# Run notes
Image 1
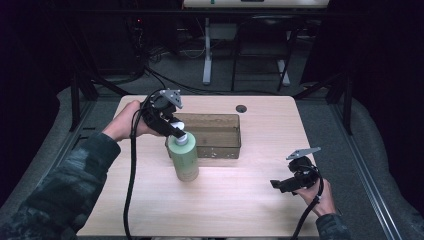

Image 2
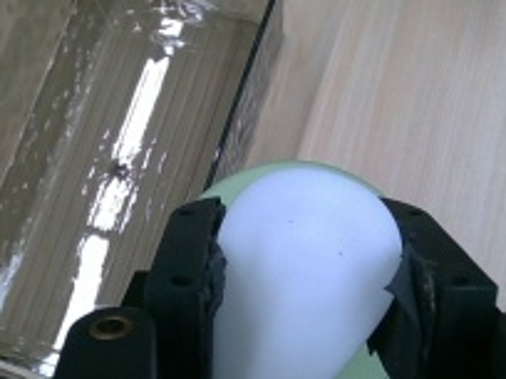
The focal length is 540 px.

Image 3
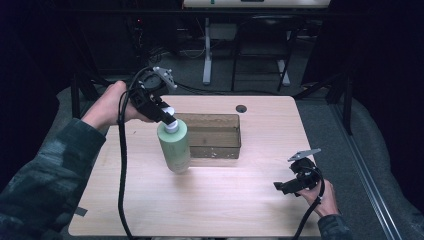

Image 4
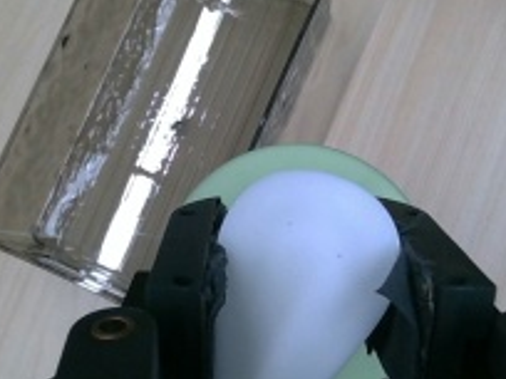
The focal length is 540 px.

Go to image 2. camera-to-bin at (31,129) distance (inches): 14.3
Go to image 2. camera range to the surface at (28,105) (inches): 14.4
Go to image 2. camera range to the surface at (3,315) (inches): 13.2
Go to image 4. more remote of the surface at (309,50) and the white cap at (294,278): surface at (309,50)
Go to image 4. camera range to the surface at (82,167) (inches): 16.7
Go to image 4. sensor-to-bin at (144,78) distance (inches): 17.0
